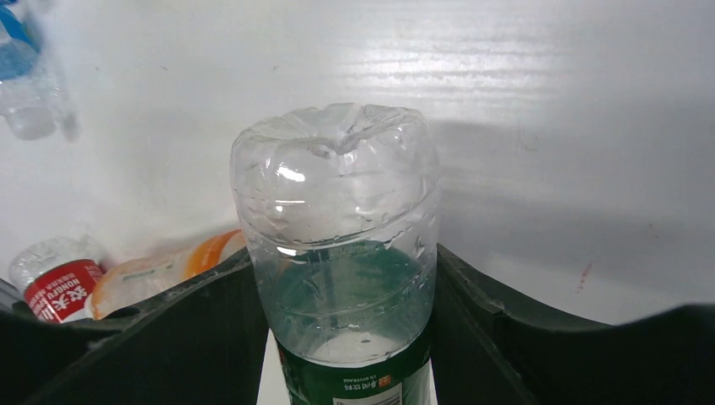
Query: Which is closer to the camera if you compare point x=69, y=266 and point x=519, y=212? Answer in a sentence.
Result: Of point x=69, y=266 and point x=519, y=212, nearest the camera position is point x=519, y=212.
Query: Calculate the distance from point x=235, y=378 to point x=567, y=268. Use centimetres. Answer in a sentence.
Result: The estimated distance from point x=567, y=268 to point x=235, y=378 is 15.6 cm.
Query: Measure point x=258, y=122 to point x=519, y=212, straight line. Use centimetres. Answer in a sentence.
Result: The distance of point x=258, y=122 from point x=519, y=212 is about 17.0 cm.
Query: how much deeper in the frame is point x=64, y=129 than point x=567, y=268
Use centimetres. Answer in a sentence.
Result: Point x=64, y=129 sits deeper in the scene than point x=567, y=268, by 18.8 cm.
